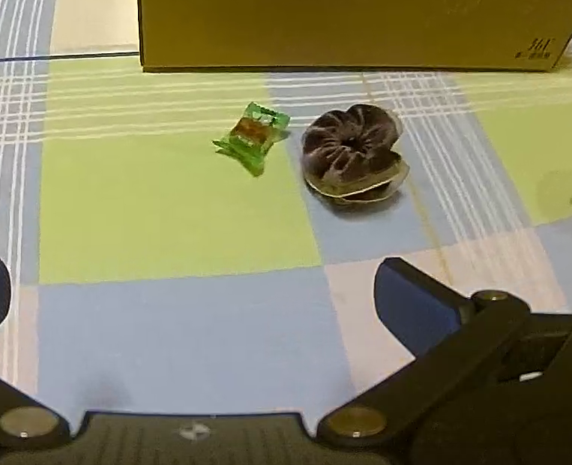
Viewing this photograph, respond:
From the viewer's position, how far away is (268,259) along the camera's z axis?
0.300m

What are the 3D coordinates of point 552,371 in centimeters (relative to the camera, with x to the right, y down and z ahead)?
(3.9, 2.2, 7.4)

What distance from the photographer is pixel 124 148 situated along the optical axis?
321 millimetres

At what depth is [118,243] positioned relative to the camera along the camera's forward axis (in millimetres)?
288

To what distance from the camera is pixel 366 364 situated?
0.277m

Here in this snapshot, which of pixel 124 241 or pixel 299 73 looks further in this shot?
pixel 299 73

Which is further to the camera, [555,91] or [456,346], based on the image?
[555,91]

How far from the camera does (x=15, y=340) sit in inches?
9.76

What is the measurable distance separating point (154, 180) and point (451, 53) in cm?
23.5

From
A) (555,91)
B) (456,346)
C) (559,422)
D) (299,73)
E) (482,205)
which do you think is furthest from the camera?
(555,91)

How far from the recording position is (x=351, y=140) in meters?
0.314

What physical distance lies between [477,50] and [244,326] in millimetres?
267

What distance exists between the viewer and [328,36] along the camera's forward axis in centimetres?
35.4

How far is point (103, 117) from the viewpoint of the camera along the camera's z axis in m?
0.329

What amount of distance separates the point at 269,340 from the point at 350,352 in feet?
0.136

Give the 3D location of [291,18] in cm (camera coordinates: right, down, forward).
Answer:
(0.6, -13.3, 33.4)

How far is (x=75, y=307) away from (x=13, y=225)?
0.201 feet

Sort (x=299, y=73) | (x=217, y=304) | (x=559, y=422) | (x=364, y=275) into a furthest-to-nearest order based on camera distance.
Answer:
1. (x=299, y=73)
2. (x=364, y=275)
3. (x=217, y=304)
4. (x=559, y=422)

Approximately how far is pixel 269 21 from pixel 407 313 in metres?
0.259

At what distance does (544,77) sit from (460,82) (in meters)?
0.089

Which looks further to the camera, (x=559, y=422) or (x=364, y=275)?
(x=364, y=275)

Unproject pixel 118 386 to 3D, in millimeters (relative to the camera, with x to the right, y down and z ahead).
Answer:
(-75, 75, 249)

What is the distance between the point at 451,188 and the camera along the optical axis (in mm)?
346
